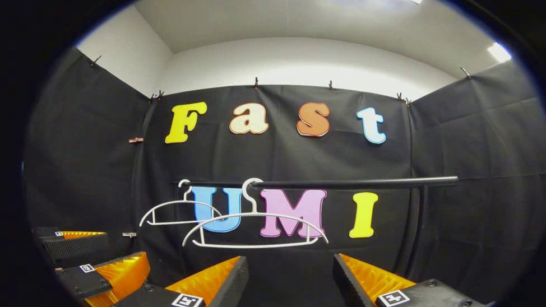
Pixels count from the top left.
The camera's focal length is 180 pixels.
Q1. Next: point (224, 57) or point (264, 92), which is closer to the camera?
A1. Point (264, 92).

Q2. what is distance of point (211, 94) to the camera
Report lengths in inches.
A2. Approx. 46.8 inches.

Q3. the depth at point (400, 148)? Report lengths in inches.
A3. Approx. 39.7 inches.

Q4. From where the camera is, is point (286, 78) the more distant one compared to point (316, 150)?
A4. Yep.

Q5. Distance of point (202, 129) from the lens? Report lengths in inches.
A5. Approx. 43.4 inches.

